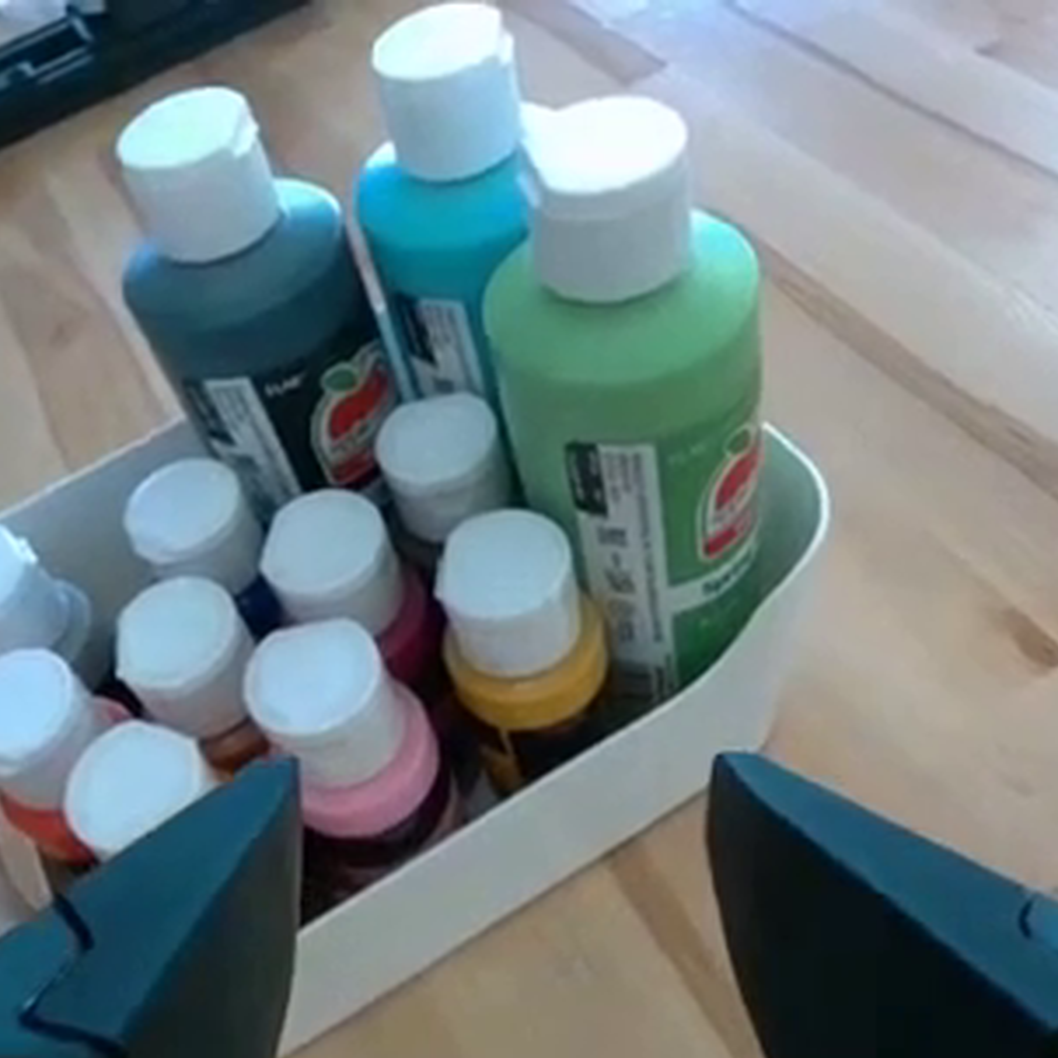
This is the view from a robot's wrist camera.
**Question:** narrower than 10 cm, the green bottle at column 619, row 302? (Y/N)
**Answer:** Y

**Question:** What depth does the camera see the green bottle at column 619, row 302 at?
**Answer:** The camera is separated from the green bottle at column 619, row 302 by 19.3 cm.

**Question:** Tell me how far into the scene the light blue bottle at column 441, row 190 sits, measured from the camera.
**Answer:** The light blue bottle at column 441, row 190 sits 22.8 cm from the camera.

